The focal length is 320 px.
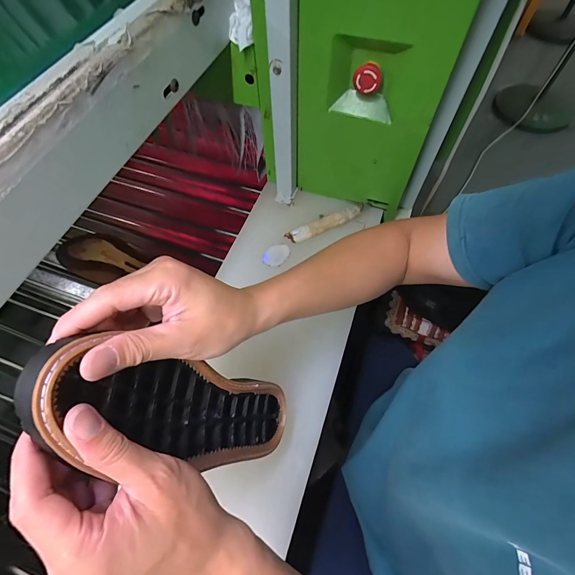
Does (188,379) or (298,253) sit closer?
(188,379)

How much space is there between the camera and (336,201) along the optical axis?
618mm

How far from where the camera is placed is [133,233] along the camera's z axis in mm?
625

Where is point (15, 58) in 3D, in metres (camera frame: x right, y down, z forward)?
(-0.546, -0.460, 0.647)

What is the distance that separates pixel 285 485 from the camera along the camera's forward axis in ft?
1.281

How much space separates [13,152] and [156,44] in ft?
0.612

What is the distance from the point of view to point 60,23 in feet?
1.776

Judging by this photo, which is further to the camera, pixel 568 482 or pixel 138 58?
pixel 138 58

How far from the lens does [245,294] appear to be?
0.927ft

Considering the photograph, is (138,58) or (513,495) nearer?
(513,495)

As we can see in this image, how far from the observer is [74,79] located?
0.864 feet

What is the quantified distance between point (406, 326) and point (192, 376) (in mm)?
596

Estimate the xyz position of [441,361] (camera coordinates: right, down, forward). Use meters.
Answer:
(0.150, 0.072, 0.316)

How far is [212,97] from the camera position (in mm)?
545

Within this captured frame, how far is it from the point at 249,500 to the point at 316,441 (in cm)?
10.9

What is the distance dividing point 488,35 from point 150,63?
387 millimetres

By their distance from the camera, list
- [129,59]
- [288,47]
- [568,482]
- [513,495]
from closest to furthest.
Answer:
1. [568,482]
2. [513,495]
3. [129,59]
4. [288,47]

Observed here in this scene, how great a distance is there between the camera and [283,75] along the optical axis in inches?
16.90

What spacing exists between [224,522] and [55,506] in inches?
4.22

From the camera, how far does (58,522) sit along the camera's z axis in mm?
173

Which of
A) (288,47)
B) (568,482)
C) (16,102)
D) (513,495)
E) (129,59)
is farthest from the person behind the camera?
(288,47)

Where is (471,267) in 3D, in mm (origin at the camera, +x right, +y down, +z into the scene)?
(179, -20, 315)

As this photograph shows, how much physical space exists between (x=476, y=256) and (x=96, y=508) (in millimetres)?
372
